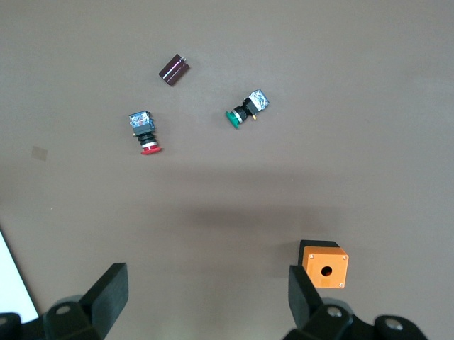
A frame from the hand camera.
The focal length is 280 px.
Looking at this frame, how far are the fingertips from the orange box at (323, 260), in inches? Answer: 16.8 inches
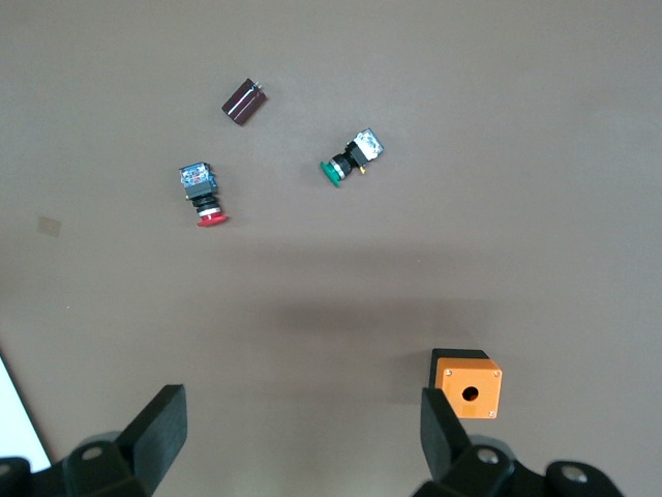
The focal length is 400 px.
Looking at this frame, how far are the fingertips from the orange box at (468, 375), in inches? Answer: 16.6 inches
